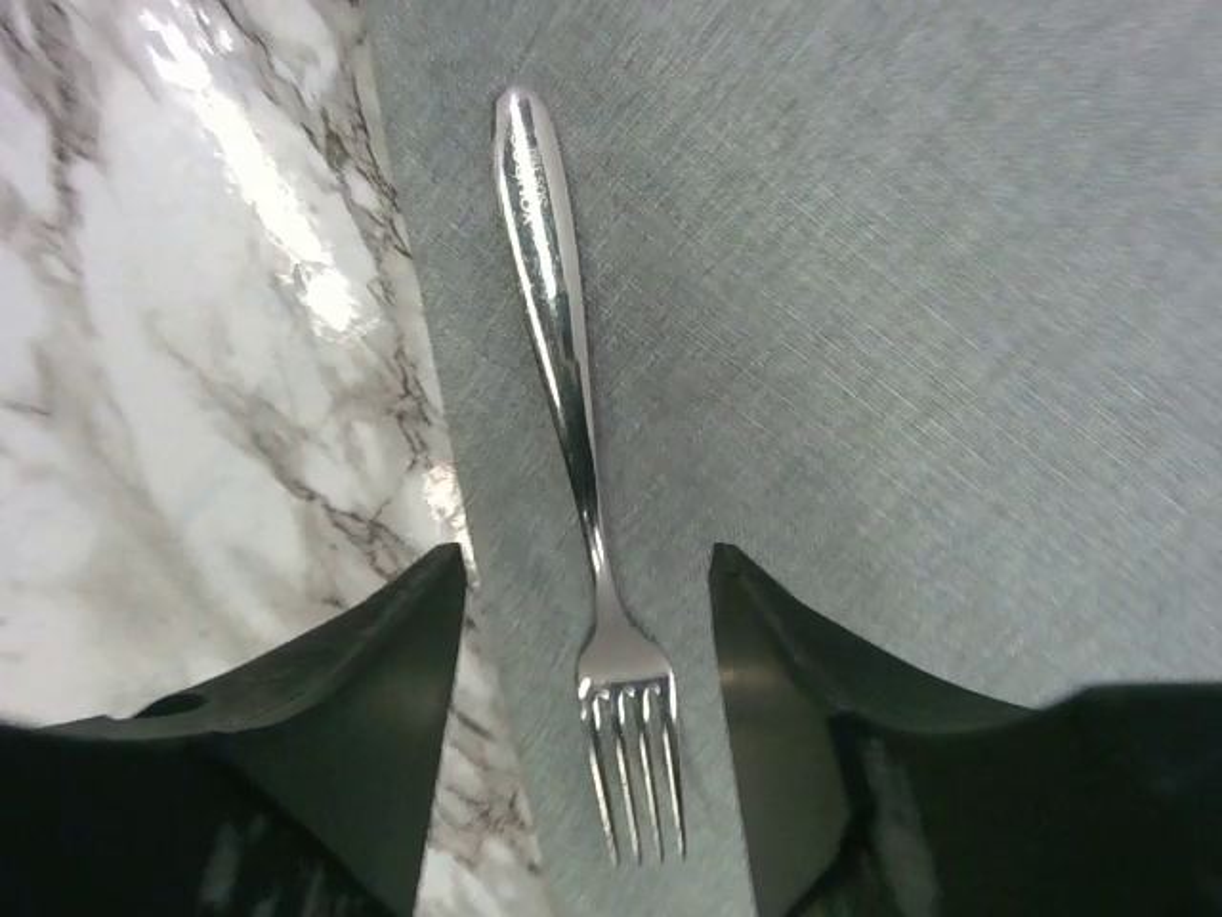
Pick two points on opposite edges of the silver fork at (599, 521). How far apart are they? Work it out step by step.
Physical size ≈ 18.7 cm
Endpoints: (531, 93), (644, 800)
Size in pixels = √((644 - 531)² + (800 - 93)²) = 716 px
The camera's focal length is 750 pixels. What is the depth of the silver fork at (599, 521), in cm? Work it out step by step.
Distance from the camera = focal length × physical size / size in pixels = 750 × 18.7 / 716 = 19.6 cm
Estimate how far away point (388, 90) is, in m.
0.16
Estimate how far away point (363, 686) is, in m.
0.09
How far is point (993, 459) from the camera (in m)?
0.18
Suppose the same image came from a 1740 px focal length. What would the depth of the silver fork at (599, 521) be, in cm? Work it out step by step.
Distance from the camera = focal length × physical size / size in pixels = 1740 × 18.7 / 716 = 45.4 cm
